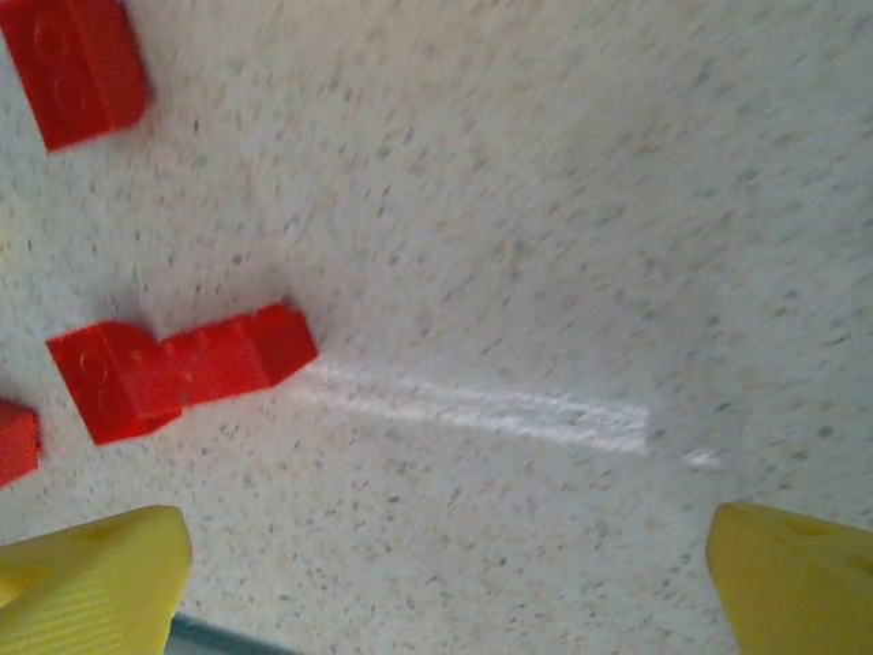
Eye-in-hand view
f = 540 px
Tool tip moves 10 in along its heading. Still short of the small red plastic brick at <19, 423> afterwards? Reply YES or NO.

NO.

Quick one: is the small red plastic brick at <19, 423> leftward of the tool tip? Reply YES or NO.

YES.

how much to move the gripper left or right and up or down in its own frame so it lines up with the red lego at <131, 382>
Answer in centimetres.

Left: 11.3 cm and down: 2.9 cm.

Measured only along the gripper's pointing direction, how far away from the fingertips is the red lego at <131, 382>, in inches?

3.8 in.

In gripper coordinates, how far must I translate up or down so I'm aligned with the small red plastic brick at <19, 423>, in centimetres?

Down: 7.6 cm.

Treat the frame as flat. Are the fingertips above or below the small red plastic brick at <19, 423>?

Below.

